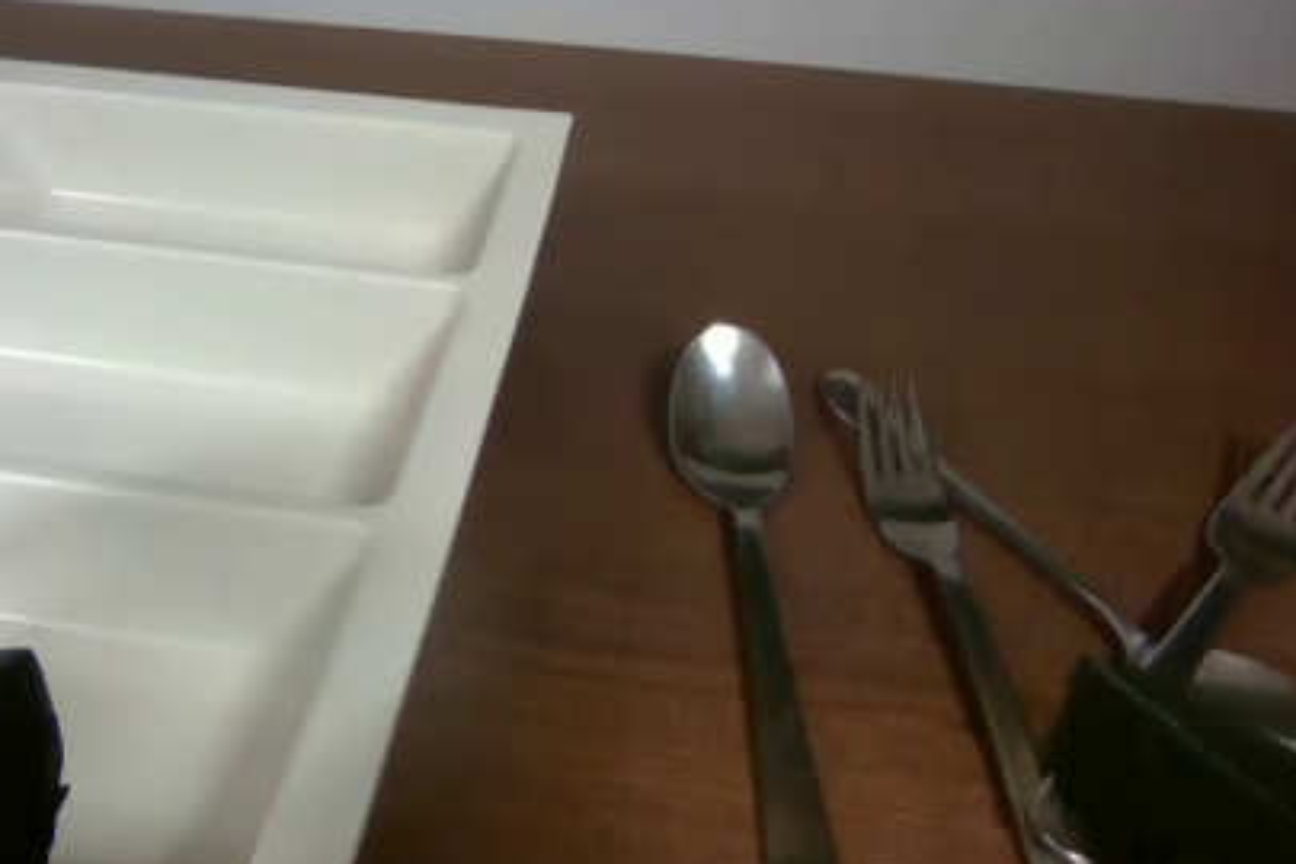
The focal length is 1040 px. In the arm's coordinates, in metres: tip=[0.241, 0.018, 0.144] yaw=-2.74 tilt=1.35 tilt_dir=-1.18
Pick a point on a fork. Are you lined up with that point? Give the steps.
Fork: at (1272, 516)
Where the gripper would land, going straight down: below the picture
Offset right in the picture ≈ 0.234 m
Offset up in the picture ≈ 0.171 m
Picture right, in the arm's axes = (cos(yaw), sin(yaw)) = (cos(-2.74), sin(-2.74)) = (-0.920, -0.391)
Picture up, in the arm's axes = (-sin(yaw), cos(yaw)) = (0.391, -0.920)
Move = offset right × picture right + offset up × picture up = 0.234 × (-0.920, -0.391) + 0.171 × (0.391, -0.920) = (-0.148, -0.249) m
New position = tip + move = (0.241, 0.018) + (-0.148, -0.249) = (0.093, -0.231) m
Length of the move = √((-0.148)² + (-0.249)²) = 0.290 m
Lined up (within 0.02 m)? 0.290 ≥ 0.02, so no
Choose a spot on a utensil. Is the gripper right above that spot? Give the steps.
Utensil: at (731, 398)
Where the gripper would land, going straight down: below the picture
Offset right in the picture ≈ 0.062 m
Offset up in the picture ≈ 0.197 m
Picture right, in the arm's axes = (cos(yaw), sin(yaw)) = (cos(-2.74), sin(-2.74)) = (-0.920, -0.391)
Picture up, in the arm's axes = (-sin(yaw), cos(yaw)) = (0.391, -0.920)
Move = offset right × picture right + offset up × picture up = 0.062 × (-0.920, -0.391) + 0.197 × (0.391, -0.920) = (0.020, -0.205) m
New position = tip + move = (0.241, 0.018) + (0.020, -0.205) = (0.261, -0.187) m
Length of the move = √(0.020² + (-0.205)²) = 0.206 m
Lined up (within 0.02 m)? 0.206 ≥ 0.02, so no
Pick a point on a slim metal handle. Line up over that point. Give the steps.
Slim metal handle: at (788, 814)
Where the gripper would land, going straight down: below the picture
Offset right in the picture ≈ 0.063 m
Offset up in the picture ≈ 0.072 m
Picture right, in the arm's axes = (cos(yaw), sin(yaw)) = (cos(-2.74), sin(-2.74)) = (-0.920, -0.391)
Picture up, in the arm's axes = (-sin(yaw), cos(yaw)) = (0.391, -0.920)
Move = offset right × picture right + offset up × picture up = 0.063 × (-0.920, -0.391) + 0.072 × (0.391, -0.920) = (-0.030, -0.091) m
New position = tip + move = (0.241, 0.018) + (-0.030, -0.091) = (0.211, -0.073) m
Length of the move = √((-0.030)² + (-0.091)²) = 0.096 m
Lined up before the move (within 0.02 m)? 0.096 ≥ 0.02, so no
